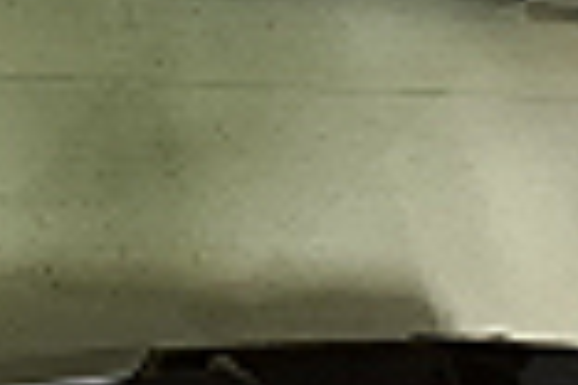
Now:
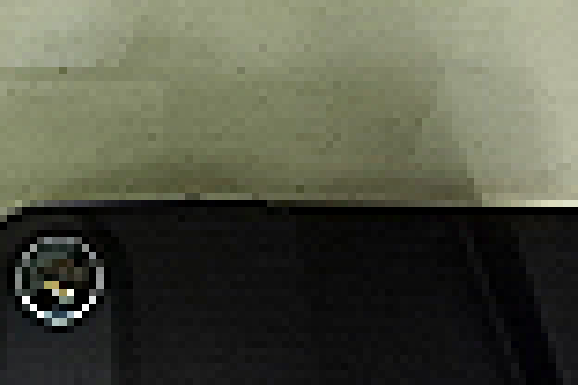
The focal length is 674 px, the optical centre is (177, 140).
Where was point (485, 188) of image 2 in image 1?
[432, 281]
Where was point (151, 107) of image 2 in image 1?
[64, 192]
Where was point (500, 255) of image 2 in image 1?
out of view
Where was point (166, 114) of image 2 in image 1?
[82, 201]
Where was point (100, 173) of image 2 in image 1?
out of view
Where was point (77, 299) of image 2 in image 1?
out of view
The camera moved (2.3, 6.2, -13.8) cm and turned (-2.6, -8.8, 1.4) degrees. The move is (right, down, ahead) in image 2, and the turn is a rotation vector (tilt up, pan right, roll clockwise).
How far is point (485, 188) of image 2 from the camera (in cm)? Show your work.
Same point in image 1: (432, 281)
Lens distortion: small
Corrected for the turn = (432, 281) rotated by (2.6, 8.8, -1.4) degrees = (559, 251)
Disparity in x = 559 − 485 = 74 px
Pixels from centre = 559 − 177 = 382 px
Depth = (focal length × move right − pixels from centre × move ahead) / disparity = (674 × 2.3 − 382 × (-13.8)) / 74 = (1550.2 − (-5271.6)) / 74 = 6821.8 / 74 = 92.2 cm
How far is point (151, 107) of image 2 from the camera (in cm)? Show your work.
Same point in image 1: (64, 192)
Lens distortion: small
Corrected for the turn = (64, 192) rotated by (2.6, 8.8, -1.4) degrees = (170, 162)
Disparity in y = 162 − 107 = 55 px
Pixels from centre = 162 − 140 = 22 px
Depth = (focal length × move down − pixels from centre × move ahead) / disparity = (674 × 6.2 − 22 × (-13.8)) / 55 = (4178.8 − (-303.6)) / 55 = 4482.4 / 55 = 81.5 cm
